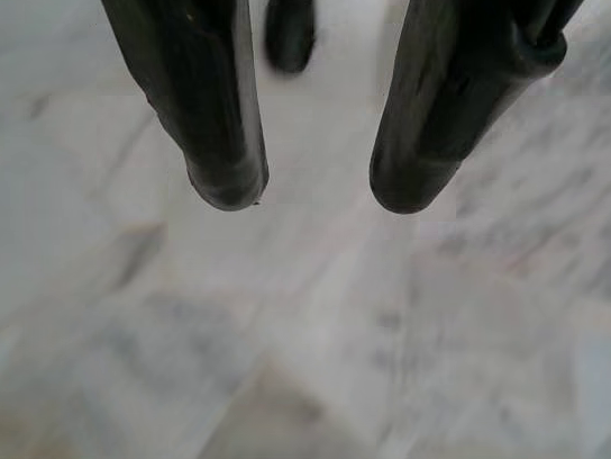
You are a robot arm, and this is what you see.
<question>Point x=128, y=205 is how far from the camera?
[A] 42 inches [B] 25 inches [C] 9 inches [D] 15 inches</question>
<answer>B</answer>
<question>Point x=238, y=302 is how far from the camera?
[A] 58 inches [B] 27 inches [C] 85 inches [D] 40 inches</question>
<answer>B</answer>
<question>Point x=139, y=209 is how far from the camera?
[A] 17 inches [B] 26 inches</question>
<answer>B</answer>
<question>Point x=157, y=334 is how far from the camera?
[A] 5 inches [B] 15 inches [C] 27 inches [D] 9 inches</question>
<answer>C</answer>
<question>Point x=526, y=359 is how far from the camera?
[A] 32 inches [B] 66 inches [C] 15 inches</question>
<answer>A</answer>
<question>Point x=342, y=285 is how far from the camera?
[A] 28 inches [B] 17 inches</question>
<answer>A</answer>
